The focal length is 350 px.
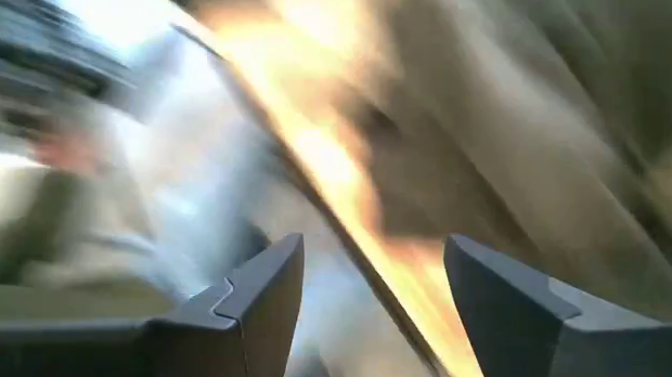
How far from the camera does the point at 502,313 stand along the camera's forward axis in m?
0.074

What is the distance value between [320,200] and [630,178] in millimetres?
344

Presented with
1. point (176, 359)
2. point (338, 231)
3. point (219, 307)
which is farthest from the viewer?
point (338, 231)

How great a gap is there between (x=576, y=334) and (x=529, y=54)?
323mm

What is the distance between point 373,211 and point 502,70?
0.218 metres

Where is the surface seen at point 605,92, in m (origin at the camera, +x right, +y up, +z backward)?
(0.217, 0.077, -0.277)

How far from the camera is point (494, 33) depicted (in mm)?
319

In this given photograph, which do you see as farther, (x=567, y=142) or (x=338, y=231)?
(x=338, y=231)

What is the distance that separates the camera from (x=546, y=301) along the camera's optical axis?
0.064m

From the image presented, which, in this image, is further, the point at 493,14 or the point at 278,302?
the point at 493,14

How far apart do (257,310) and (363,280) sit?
0.406m

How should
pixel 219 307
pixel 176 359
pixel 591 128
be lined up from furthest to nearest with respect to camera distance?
pixel 591 128
pixel 219 307
pixel 176 359

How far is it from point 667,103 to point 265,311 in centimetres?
33.9

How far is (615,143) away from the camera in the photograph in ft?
0.920

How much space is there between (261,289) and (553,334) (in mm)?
53

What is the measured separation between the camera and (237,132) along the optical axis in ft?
1.955

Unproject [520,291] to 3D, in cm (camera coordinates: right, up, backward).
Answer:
(3.6, -2.0, -6.8)

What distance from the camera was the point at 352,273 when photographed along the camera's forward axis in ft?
1.527

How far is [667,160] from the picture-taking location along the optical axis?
0.267m

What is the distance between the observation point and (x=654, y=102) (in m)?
0.264

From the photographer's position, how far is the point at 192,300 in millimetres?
67

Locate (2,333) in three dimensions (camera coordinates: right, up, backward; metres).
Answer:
(-0.034, -0.015, -0.036)

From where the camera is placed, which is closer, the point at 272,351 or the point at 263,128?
the point at 272,351
